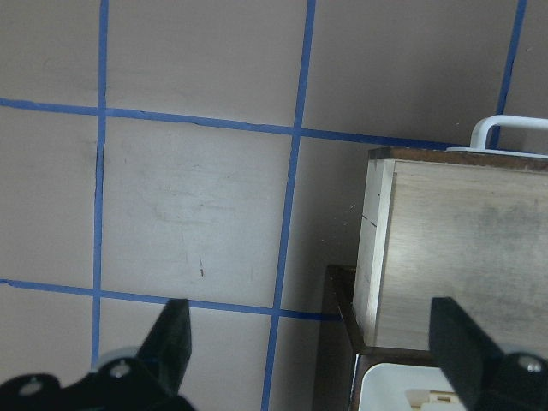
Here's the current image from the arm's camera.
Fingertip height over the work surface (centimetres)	34.6
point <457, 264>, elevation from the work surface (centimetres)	12.7
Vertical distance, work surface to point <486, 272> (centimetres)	12.7
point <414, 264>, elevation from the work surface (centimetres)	12.7
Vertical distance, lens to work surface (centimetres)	49.6
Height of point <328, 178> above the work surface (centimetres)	0.0
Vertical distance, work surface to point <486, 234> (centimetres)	12.4
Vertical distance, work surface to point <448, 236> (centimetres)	12.5
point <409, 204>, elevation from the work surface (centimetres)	12.3
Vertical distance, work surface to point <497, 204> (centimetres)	12.2
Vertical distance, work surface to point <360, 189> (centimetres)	0.0
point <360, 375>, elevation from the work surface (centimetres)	21.1
